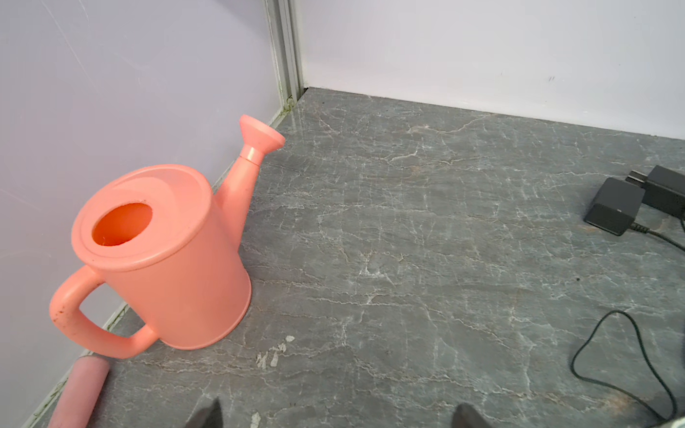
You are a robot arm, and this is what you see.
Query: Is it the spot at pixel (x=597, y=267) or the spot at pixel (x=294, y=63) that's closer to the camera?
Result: spot at pixel (x=597, y=267)
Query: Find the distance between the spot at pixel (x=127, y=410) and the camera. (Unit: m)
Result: 0.245
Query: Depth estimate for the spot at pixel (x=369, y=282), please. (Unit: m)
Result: 0.320
